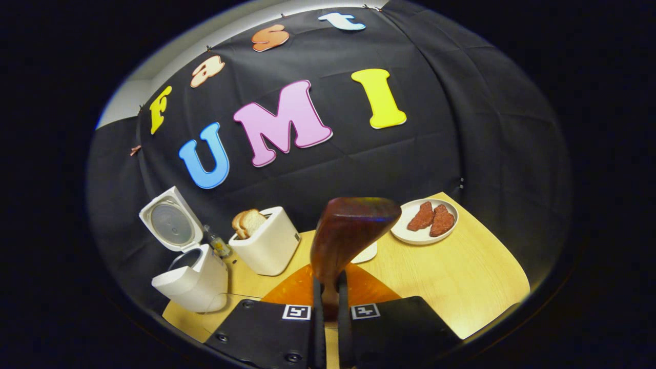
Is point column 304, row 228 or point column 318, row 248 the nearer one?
Point column 318, row 248
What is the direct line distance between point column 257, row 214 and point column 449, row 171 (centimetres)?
79.1 centimeters
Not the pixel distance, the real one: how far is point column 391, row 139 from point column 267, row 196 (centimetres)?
57.7 centimeters
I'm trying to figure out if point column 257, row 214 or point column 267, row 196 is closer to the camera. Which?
Point column 257, row 214
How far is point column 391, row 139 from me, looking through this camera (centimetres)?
57.1 centimeters
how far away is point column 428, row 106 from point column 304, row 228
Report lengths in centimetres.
82.9 centimeters
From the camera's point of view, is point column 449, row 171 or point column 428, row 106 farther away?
Point column 449, row 171
